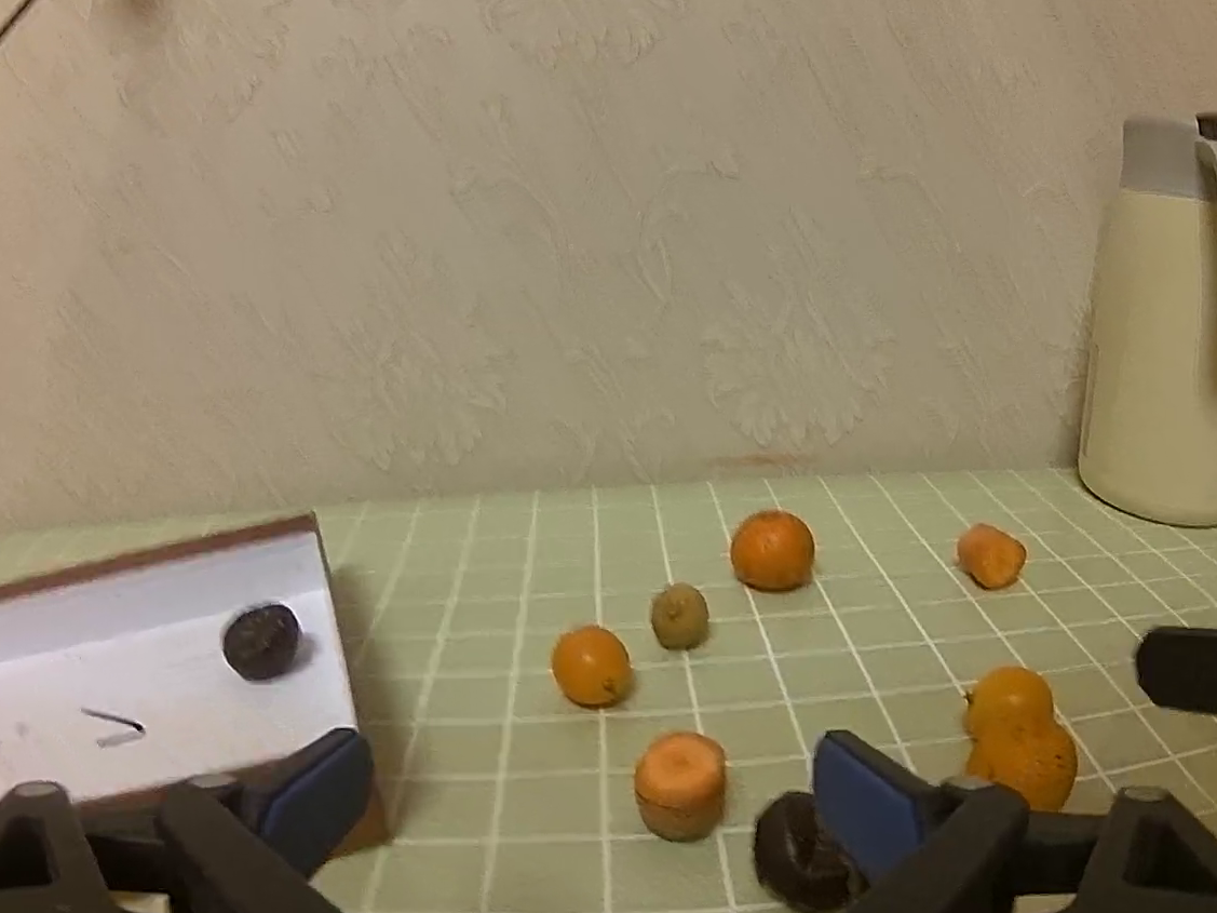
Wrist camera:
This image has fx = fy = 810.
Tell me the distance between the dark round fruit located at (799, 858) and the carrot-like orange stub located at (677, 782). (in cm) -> 4.6 centimeters
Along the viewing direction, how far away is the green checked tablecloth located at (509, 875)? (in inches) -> 9.5 inches
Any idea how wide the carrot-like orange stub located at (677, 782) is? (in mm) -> 30 millimeters
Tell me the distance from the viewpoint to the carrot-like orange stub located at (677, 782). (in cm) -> 24.3 centimeters
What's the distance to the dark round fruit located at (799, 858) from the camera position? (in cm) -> 21.7 centimeters
